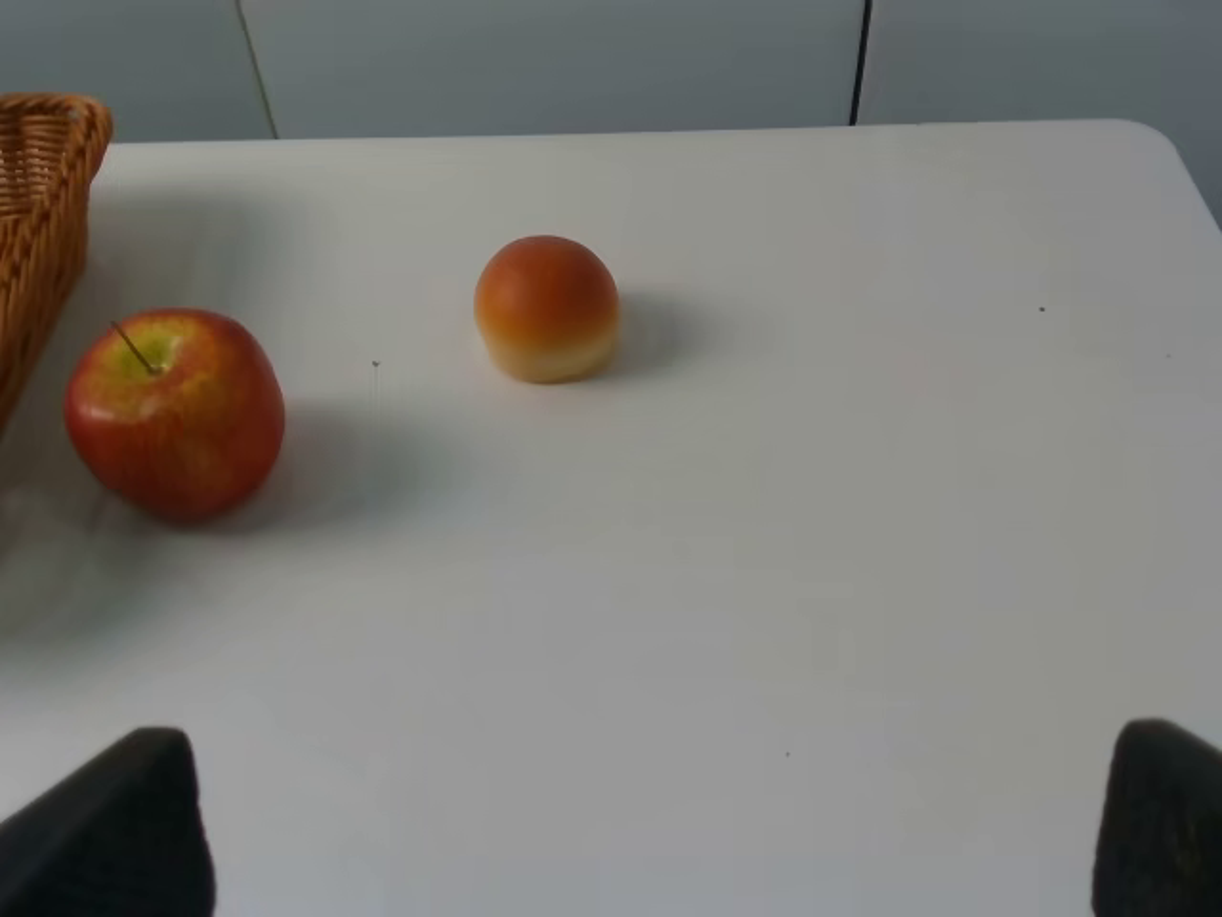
### To reach the basket at (x=52, y=134), which vertical direction in the picture must the apple travel? Answer in JSON.
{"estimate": "up"}

### left or right: which way must the apple shift to be centred horizontally in the frame? Answer in JSON.
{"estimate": "right"}

### In which direction, left or right, would the basket at (x=52, y=134) need to slide to be horizontally centred in this wrist-camera image? Answer in JSON.
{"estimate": "right"}

